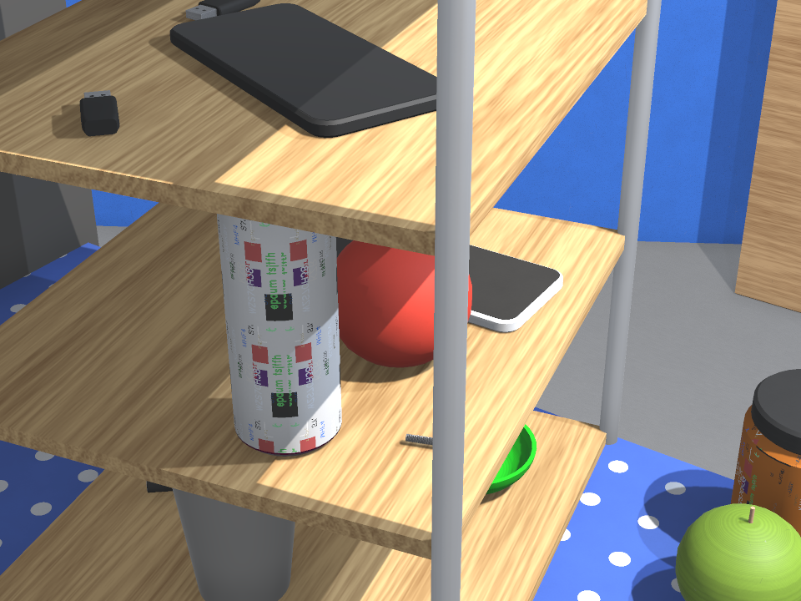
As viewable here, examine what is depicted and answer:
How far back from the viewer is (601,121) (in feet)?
9.710

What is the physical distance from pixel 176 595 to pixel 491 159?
35.8 centimetres

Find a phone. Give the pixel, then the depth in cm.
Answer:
[309,68], 62.8 cm

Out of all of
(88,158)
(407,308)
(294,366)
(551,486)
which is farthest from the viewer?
(551,486)

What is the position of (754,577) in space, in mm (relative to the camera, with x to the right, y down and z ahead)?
(193, 151, 712)

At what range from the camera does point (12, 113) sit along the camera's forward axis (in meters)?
0.602

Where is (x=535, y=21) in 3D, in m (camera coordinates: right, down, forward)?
(0.074, -0.152, 0.713)

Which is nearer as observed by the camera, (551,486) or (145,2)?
(145,2)

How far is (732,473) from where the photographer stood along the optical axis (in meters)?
2.342

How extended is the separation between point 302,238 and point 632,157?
0.984 ft

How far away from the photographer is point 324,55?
64.4 cm

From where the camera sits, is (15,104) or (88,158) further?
(15,104)

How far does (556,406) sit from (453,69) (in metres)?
2.107

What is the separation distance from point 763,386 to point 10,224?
2.074 feet

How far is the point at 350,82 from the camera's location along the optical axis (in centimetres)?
61.3

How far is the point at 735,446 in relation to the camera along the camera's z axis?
2412mm

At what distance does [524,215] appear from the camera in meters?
0.851

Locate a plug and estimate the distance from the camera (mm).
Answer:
[218,7], 714 mm

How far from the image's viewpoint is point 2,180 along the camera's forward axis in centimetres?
106.7
